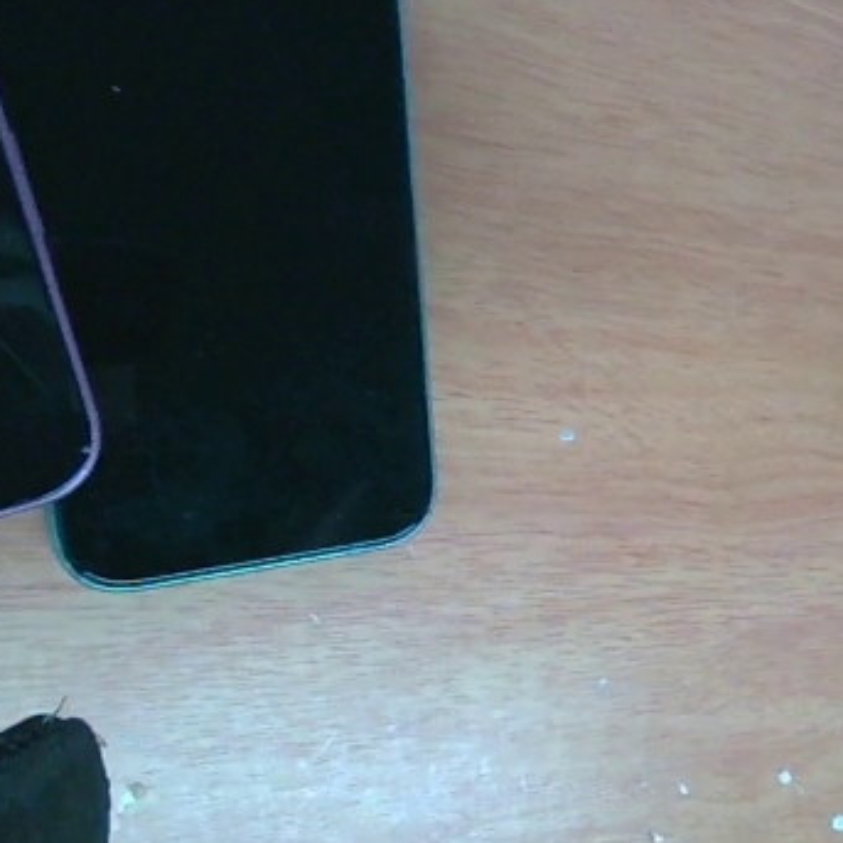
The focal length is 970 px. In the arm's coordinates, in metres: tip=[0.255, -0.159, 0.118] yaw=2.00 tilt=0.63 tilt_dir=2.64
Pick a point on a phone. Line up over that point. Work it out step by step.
Phone: pixel (190, 8)
Going straight down, the gripper lands at: (285, 565)
Offset right in the picture ~ -0.016 m
Offset up in the picture ~ 0.101 m
Picture right, in the arm's axes = (cos(yaw), sin(yaw)) = (cos(2.00), sin(2.00)) = (-0.416, 0.909)
Picture up, in the arm's axes = (-sin(yaw), cos(yaw)) = (-0.909, -0.416)
Move = offset right * picture right + offset up * picture up = -0.016 * (-0.416, 0.909) + 0.101 * (-0.909, -0.416) = (-0.085, -0.057) m
Target = tip + move = (0.255, -0.159) + (-0.085, -0.057) = (0.170, -0.216) m
Distance to move = sqrt((-0.085)**2 + (-0.057)**2) = 0.102 m
Lined up already (within 0.02 m)? 0.102 >= 0.02, so no
